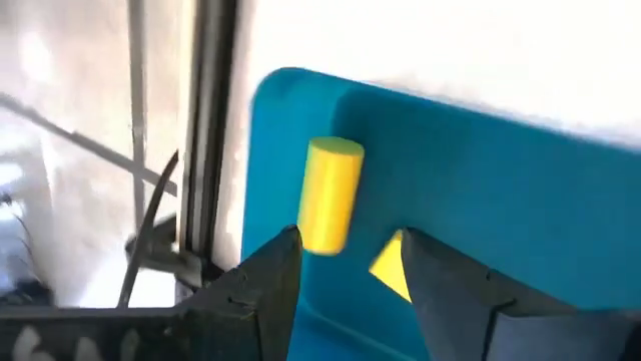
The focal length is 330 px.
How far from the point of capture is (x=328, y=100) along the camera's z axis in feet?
0.668

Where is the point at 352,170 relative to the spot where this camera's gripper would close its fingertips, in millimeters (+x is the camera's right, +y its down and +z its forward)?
(6, -26, 69)

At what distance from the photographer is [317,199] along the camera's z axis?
7.21 inches

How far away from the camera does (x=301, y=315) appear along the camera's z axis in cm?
25.8

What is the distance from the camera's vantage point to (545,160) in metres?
0.164

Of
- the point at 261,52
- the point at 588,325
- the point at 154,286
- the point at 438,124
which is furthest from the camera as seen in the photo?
the point at 154,286

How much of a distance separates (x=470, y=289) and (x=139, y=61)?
12.17 inches

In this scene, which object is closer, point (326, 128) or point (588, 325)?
point (588, 325)

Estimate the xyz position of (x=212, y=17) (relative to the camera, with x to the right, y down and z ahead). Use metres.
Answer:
(-0.073, -0.109, 0.212)

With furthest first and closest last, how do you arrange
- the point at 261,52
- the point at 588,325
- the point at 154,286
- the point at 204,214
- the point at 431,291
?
1. the point at 154,286
2. the point at 204,214
3. the point at 261,52
4. the point at 431,291
5. the point at 588,325

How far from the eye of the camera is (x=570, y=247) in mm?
171

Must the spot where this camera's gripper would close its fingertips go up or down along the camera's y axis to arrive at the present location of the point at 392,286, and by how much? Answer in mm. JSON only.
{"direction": "down", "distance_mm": 50}

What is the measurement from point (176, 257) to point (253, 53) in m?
0.183

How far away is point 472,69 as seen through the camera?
166 millimetres

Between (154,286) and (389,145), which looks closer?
(389,145)

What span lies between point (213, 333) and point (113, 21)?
0.331 m

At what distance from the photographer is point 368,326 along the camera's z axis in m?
0.241

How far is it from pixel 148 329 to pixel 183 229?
0.859 ft

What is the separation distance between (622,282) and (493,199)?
7.4 centimetres

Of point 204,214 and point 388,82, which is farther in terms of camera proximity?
point 204,214

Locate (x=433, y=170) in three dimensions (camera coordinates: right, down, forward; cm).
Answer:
(6.4, -0.7, 18.9)

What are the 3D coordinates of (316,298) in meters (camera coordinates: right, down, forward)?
(-0.005, 0.089, 0.252)

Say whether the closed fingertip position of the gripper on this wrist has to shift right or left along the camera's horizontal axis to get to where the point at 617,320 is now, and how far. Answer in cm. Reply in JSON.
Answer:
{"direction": "right", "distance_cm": 2.4}

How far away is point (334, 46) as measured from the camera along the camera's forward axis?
19.2cm

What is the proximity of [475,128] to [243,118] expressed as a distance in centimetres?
15.2

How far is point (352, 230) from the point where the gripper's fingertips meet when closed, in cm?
11.5

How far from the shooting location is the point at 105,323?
35 mm
